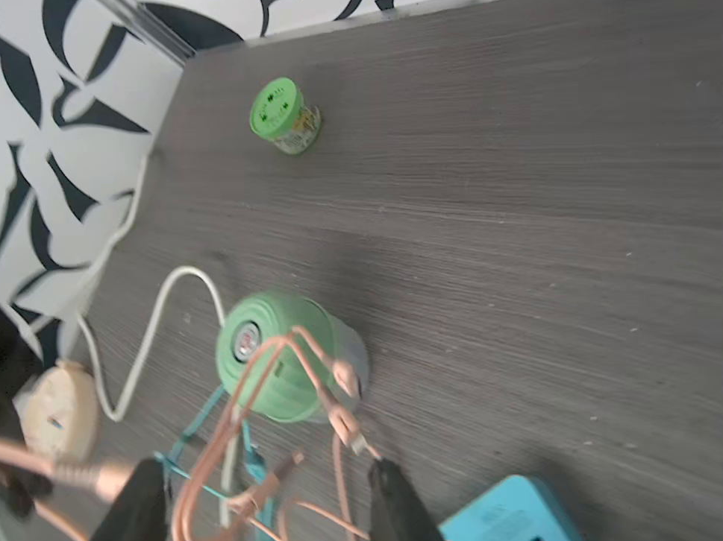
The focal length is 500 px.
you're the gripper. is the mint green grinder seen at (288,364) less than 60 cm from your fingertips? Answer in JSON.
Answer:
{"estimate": true}
